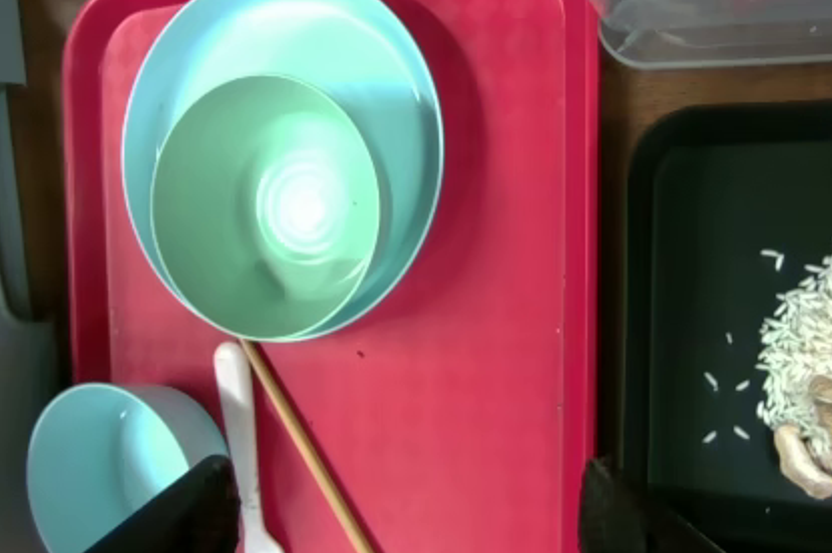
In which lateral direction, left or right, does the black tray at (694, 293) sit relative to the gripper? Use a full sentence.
In this image, the black tray at (694, 293) sits on the gripper's right.

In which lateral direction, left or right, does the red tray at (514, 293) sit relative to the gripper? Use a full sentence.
In this image, the red tray at (514, 293) sits on the gripper's right.

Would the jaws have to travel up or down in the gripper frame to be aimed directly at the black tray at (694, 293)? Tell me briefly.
It's down.

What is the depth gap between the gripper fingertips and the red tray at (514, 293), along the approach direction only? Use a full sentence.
Ignoring sideways offset, the red tray at (514, 293) is ahead of the fingertips along the tool axis by 7.7 in.

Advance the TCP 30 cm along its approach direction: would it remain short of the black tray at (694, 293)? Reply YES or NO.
NO

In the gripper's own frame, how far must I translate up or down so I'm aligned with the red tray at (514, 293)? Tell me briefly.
It's 2.9 in down in the gripper's frame.

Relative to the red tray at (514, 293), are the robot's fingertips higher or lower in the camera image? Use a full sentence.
In the camera image, the robot's fingertips appear lower than the red tray at (514, 293).

